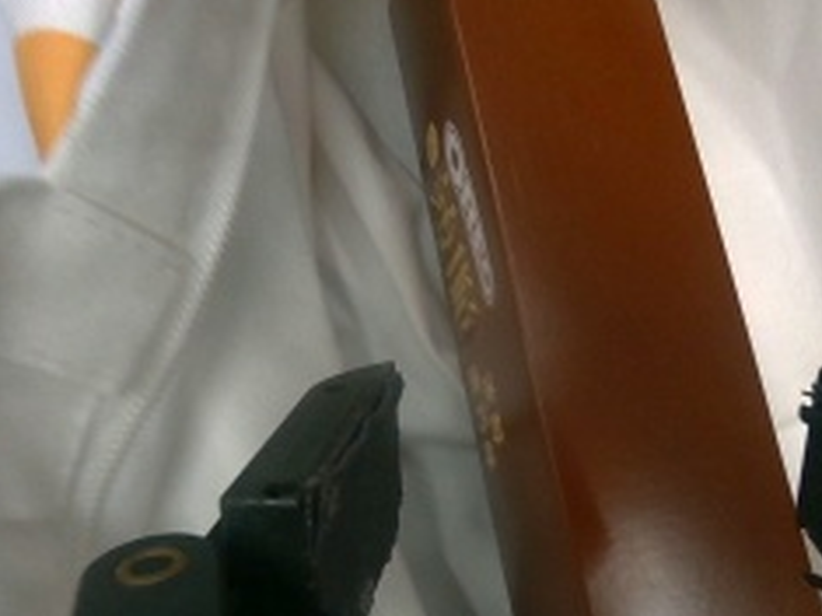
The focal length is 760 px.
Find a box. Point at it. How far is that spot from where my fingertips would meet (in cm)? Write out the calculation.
Where the fingertips would meet: at (587, 432), depth ~ 11.2 cm
Box: at (610, 351), depth ~ 14.5 cm
Forward = object depth - fingertip depth = 14.5 - 11.2 = 3.3 cm
Right of the fingertips ~ 0.7 cm
Down from the fingertips ~ -1.3 cm
Straight-line distance = sqrt(forward**2 + right**2 + down**2) = sqrt(3.3**2 + 0.7**2 + (-1.3)**2) = 3.6 cm
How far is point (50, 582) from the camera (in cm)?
11.0
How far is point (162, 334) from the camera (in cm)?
12.1
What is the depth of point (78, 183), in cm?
9.8
